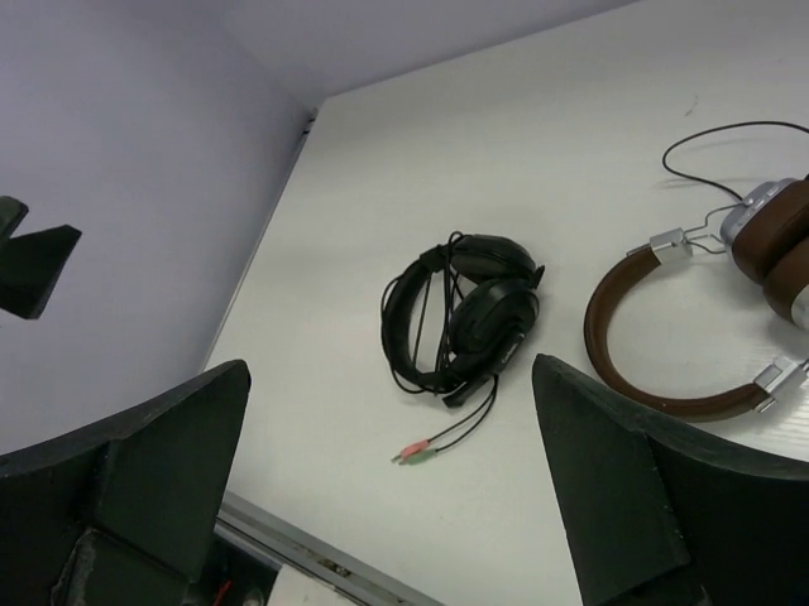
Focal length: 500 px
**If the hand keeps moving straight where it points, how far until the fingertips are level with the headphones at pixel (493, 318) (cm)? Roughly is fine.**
20cm

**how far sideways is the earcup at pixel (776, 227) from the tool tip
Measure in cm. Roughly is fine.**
right: 26cm

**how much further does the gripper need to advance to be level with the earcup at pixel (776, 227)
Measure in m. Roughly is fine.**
0.18m

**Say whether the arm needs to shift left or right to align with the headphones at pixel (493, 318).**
right

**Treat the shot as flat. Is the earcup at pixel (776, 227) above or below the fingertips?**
above

